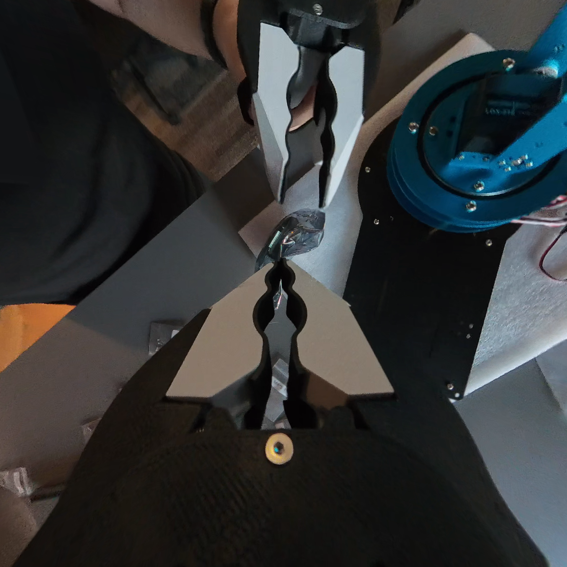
### Which is further into the scene, the surface at (301,228) or the surface at (191,376)?
the surface at (301,228)

### From where this photo was taken, how far away is the surface at (358,196)? Roughly is fine.
26 centimeters

### Estimate how far the surface at (28,233) lies from the surface at (469,144) in the physical scene. Roughly is fine.
38 centimeters

### Depth ordering question: the surface at (28,233) in front of the surface at (278,162) relative to the camera?
no

### how far away is the surface at (469,144) from the camera in this shot
Roughly is fine.
15 centimeters

### What is the distance between the camera and the surface at (490,338)? Roughly is fine.
23 centimeters

### Measure how far the surface at (301,228) and the surface at (191,376) are from each other. Roughly is fine.
12 centimeters

